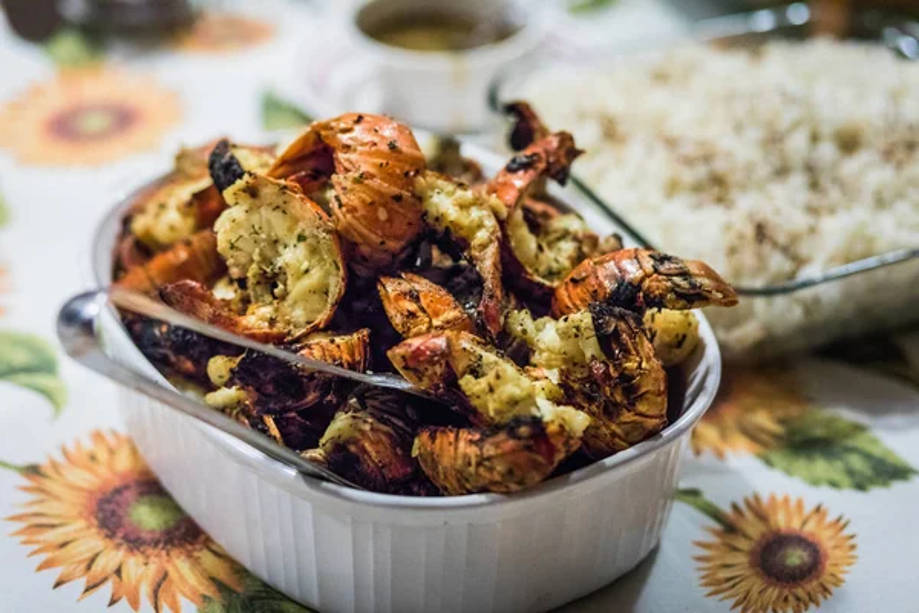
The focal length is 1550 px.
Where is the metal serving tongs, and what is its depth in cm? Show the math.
Pixel: (103, 363)
Edge pixels: (60, 317), (431, 397)
Span in pixels = sqrt((431 - 60)^2 + (397 - 317)^2) = 380 px
True span ≈ 14.2 cm
Distance = focal length * true span / span in pixels = 1550 * 14.2 / 380 = 57.9 cm
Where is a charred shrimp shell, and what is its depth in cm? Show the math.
Pixel: (642, 284)
Edge pixels: (556, 288), (729, 285)
Span in pixels = sqrt((729 - 556)^2 + (288 - 285)^2) = 173 px
True span ≈ 6.4 cm
Distance = focal length * true span / span in pixels = 1550 * 6.4 / 173 = 57.3 cm
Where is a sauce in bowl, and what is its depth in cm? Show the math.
Pixel: (437, 31)
Edge pixels: (363, 29), (513, 32)
Span in pixels = sqrt((513 - 363)^2 + (32 - 29)^2) = 150 px
True span ≈ 9.2 cm
Distance = focal length * true span / span in pixels = 1550 * 9.2 / 150 = 95.1 cm
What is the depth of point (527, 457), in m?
0.519
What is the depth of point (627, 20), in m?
1.086
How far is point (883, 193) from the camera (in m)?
0.771
